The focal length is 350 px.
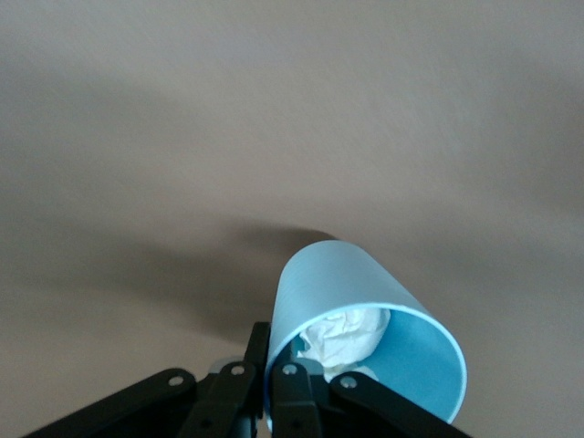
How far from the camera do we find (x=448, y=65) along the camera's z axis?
17.5 centimetres

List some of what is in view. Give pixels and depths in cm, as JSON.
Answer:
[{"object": "cup", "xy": [351, 292], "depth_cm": 12.8}]

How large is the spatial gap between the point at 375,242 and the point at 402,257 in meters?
0.020

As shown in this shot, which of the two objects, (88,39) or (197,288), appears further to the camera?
(197,288)

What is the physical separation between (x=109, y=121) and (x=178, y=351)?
13.2 centimetres

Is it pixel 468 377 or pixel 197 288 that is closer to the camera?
pixel 197 288

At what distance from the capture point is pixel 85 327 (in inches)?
7.78

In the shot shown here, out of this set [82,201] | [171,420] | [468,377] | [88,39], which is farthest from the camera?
[468,377]

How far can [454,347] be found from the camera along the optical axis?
0.131 metres

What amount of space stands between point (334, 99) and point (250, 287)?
0.111m

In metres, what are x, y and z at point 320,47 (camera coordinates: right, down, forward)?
(0.012, -0.083, 0.167)

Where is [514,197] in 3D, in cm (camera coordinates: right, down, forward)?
(12.5, -1.4, 20.0)

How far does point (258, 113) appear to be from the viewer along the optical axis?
17.3 centimetres

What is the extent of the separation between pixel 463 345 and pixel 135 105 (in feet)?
0.781

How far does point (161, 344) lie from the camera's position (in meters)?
0.206

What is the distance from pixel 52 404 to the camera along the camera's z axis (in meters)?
0.210

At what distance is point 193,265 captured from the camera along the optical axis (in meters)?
0.193

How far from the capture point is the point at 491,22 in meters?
0.171
